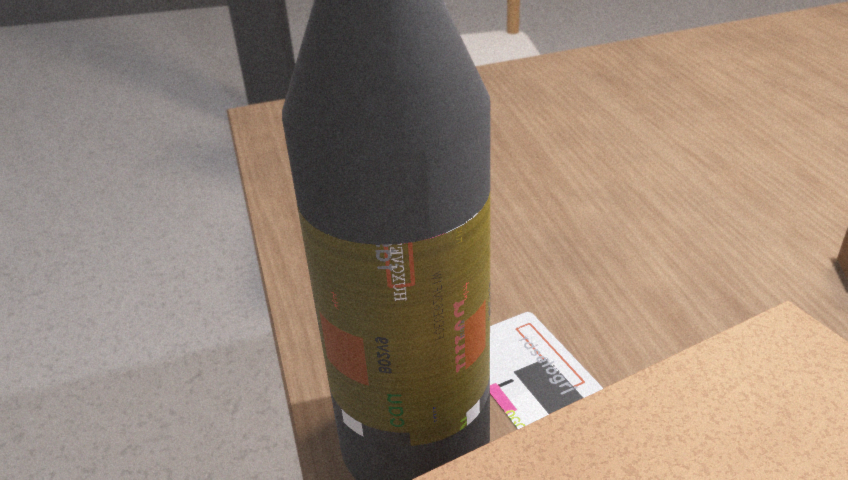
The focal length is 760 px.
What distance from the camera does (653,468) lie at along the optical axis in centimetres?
29.6

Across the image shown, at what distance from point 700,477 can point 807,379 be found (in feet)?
0.25

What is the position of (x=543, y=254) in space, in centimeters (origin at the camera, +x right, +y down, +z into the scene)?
(7.9, 1.0, 50.4)

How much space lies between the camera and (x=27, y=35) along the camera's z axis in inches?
124.69

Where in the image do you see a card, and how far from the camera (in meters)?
(533,371), 0.419 meters

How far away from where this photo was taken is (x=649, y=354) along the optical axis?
1.399 ft

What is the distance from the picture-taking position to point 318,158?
25.7cm

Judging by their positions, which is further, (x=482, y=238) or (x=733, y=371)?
(x=733, y=371)

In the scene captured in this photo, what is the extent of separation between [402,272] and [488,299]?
5.8 centimetres

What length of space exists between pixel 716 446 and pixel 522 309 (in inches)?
6.82

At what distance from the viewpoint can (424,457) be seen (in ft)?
1.12

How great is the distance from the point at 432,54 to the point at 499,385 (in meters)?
0.22

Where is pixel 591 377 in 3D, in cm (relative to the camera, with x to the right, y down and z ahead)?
(9.1, 7.4, 41.4)

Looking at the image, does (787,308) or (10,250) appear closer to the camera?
(787,308)

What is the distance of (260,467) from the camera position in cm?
135.2

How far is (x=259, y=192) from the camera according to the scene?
58.4 cm

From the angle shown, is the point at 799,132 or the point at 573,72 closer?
the point at 799,132

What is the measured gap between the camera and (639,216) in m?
0.53
